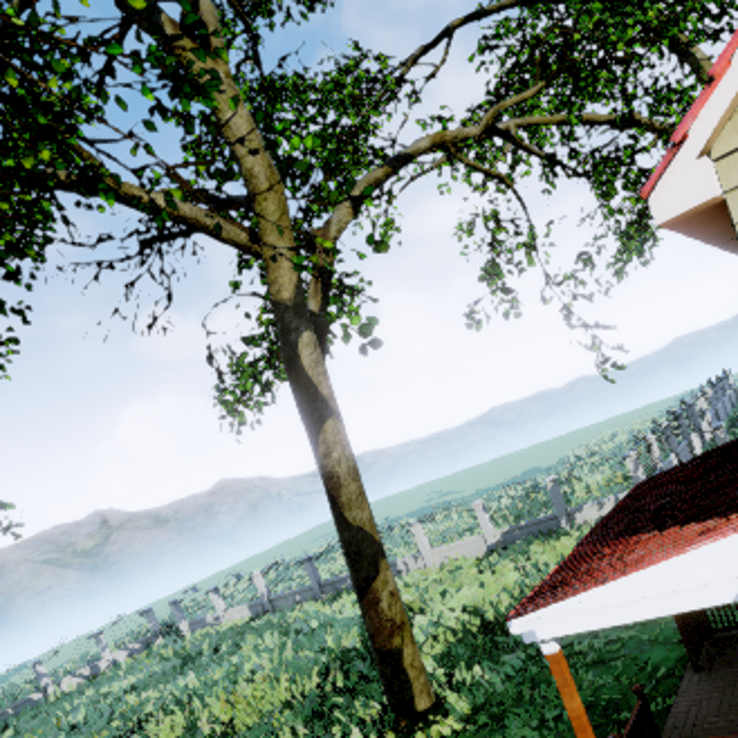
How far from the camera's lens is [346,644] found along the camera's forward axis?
70.2 ft

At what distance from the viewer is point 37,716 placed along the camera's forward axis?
98.5 feet

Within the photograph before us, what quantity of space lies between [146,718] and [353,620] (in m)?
6.95

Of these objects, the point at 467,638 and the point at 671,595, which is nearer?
the point at 671,595

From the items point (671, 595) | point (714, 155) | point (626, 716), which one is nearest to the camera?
point (714, 155)

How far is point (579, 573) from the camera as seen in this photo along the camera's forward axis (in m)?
7.19

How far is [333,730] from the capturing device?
1468 centimetres

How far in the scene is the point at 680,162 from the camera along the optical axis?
215 inches

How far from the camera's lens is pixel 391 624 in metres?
13.3

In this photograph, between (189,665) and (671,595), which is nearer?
(671,595)

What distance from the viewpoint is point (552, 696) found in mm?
11752

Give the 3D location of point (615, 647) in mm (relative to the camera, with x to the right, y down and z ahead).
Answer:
(4897, 5518, 13020)

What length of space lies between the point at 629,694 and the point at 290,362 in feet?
27.6

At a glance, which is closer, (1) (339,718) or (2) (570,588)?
(2) (570,588)

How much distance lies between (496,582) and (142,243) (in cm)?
1327

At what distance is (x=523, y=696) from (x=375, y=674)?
6.17 meters

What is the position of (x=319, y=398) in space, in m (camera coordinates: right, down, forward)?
(-0.84, 0.65, 13.66)

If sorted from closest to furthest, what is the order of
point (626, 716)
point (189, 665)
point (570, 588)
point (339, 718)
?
1. point (570, 588)
2. point (626, 716)
3. point (339, 718)
4. point (189, 665)

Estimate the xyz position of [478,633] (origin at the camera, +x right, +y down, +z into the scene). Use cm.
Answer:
(285, 689, 1753)

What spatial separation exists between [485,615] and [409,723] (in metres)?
6.20

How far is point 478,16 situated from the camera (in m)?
36.5

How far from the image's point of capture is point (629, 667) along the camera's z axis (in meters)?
11.9

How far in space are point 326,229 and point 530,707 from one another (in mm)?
9930
